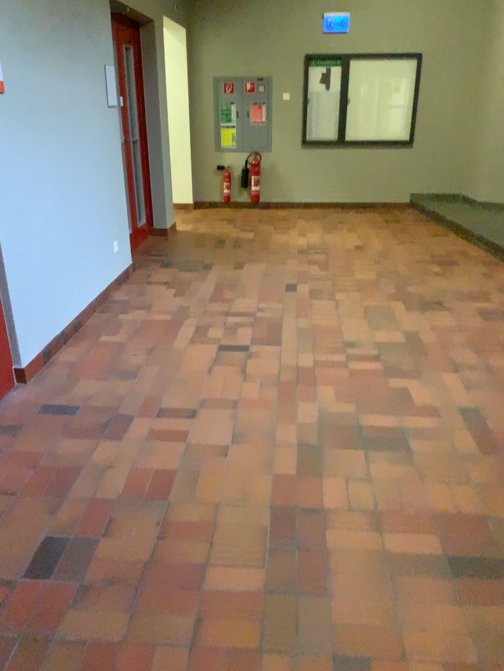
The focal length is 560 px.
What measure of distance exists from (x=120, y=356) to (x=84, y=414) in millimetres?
681

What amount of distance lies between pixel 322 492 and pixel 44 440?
1.31 m

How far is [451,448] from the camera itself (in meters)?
2.53

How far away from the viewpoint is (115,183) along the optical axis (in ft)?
15.1

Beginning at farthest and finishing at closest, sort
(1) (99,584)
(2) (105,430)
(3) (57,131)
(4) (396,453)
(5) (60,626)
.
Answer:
(3) (57,131) > (2) (105,430) > (4) (396,453) > (1) (99,584) > (5) (60,626)

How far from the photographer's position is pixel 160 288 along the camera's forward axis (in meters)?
4.68

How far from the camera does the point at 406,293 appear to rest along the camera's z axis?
4.55m

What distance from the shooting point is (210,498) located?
220 cm

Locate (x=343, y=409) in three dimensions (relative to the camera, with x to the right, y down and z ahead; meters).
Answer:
(0.48, 0.41, 2.85)

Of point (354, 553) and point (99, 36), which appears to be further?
point (99, 36)

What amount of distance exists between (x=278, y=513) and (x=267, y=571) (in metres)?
0.28

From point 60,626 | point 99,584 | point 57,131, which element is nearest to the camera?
point 60,626

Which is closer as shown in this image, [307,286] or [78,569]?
[78,569]

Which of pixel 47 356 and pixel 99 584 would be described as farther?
pixel 47 356

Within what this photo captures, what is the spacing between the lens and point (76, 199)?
12.3 ft

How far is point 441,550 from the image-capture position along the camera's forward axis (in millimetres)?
1944

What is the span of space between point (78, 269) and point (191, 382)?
1333 millimetres

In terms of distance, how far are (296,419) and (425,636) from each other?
124 centimetres

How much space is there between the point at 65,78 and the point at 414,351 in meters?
2.79

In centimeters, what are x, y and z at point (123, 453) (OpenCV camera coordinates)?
(-57, 56, 249)

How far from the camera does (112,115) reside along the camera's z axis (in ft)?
14.6

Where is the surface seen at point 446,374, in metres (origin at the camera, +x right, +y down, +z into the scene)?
(1.12, 0.27, 3.20)

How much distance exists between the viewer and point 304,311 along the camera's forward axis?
4164mm
